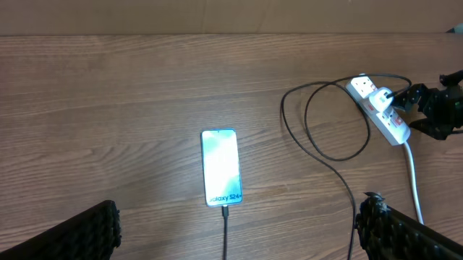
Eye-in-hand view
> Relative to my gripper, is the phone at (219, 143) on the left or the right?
Left
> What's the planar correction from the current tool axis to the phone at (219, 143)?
27 mm to the left / 176 mm down
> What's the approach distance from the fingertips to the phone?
372 mm
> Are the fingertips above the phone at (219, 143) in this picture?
No
